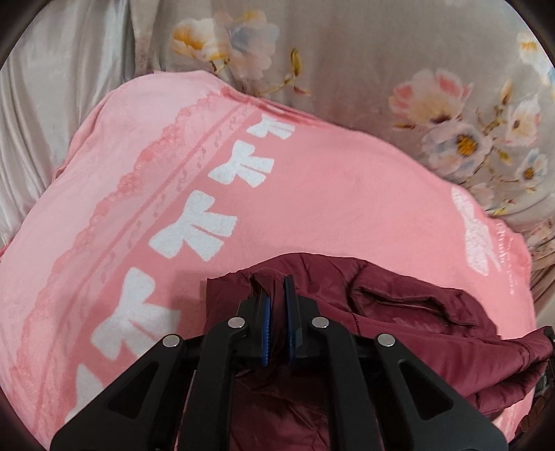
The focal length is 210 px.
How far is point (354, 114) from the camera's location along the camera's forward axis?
434mm

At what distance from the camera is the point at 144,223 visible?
0.837 feet

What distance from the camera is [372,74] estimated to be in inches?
12.75

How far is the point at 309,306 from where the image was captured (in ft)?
0.281

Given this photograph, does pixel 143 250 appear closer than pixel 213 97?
Yes

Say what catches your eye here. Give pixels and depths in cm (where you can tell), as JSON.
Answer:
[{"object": "pink blanket", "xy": [312, 180], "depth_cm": 37.3}, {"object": "grey satin sheet", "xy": [52, 86]}, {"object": "maroon jacket", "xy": [398, 312], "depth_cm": 20.7}]

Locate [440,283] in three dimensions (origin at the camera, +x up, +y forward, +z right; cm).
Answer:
(-10.3, 29.0, 29.2)

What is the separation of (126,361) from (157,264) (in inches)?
4.85

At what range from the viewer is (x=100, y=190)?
25.7 cm

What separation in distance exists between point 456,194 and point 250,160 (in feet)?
1.907

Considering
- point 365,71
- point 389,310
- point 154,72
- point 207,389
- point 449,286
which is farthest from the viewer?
point 154,72

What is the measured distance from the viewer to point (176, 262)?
0.232m

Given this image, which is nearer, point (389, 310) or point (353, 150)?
point (389, 310)

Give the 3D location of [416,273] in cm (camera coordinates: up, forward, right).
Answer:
(-8.1, 29.8, 23.3)

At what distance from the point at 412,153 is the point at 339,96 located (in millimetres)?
255

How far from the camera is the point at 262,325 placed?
0.075 meters

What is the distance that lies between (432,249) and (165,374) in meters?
0.437

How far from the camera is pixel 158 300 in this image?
0.648ft
